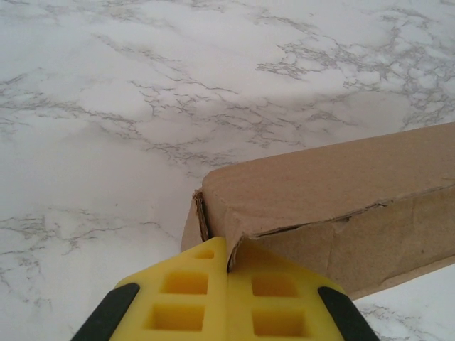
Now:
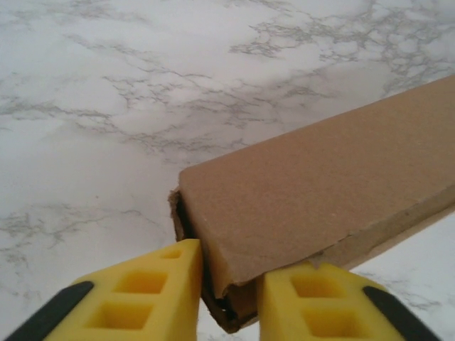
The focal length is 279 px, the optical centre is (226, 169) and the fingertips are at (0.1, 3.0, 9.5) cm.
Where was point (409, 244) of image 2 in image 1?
[421, 282]
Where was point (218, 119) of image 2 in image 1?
[242, 136]
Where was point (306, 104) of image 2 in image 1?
[329, 129]
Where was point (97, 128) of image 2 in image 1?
[120, 133]
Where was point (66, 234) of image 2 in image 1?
[82, 241]
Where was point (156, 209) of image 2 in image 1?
[175, 223]
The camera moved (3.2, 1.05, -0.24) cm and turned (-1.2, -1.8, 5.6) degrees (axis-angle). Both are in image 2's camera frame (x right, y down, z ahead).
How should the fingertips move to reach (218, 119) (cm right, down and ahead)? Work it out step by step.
In image 1: (242, 136)
Lens distortion: small
Corrected for the turn = (242, 136) rotated by (1.2, 1.8, -5.6) degrees = (247, 128)
Parallax in x = 247 - 218 = 29 px
Pixels from centre = 247 - 226 = 21 px
Depth = (focal length * move right - pixels from centre * move ahead) / parallax = (279 * 3.2 - 21 * (-0.24)) / 29 = (892.8 - (-5.04)) / 29 = 897.84 / 29 = 31.0 cm
Right of the camera = (x - centre x) * depth / focal length = (218 - 226) * 31.0 / 279 = -0.9 cm
Down from the camera = (y - centre y) * depth / focal length = (119 - 169) * 31.0 / 279 = -5.6 cm
Offset = (right, down, depth) - fingertips = (-0.9, -5.6, 31.0) - (0.1, 3.0, 9.5) = (-1.0, -8.6, 21.5) cm
Would closing now pinch that exact spot? no
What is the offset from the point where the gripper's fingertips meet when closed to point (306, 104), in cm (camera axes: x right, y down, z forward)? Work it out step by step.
In image 1: (329, 129)
Lens distortion: small
Corrected for the turn = (329, 129) rotated by (1.2, 1.8, -5.6) degrees = (335, 112)
Parallax in x = 335 - 306 = 29 px
Pixels from centre = 335 - 226 = 109 px
Depth = (focal length * move right - pixels from centre * move ahead) / parallax = (279 * 3.2 - 109 * (-0.24)) / 29 = (892.8 - (-26.16)) / 29 = 918.96 / 29 = 31.7 cm
Right of the camera = (x - centre x) * depth / focal length = (306 - 226) * 31.7 / 279 = 9.1 cm
Down from the camera = (y - centre y) * depth / focal length = (104 - 169) * 31.7 / 279 = -7.4 cm
Offset = (right, down, depth) - fingertips = (9.1, -7.4, 31.7) - (0.1, 3.0, 9.5) = (9.0, -10.4, 22.2) cm
Would closing now pinch that exact spot? no
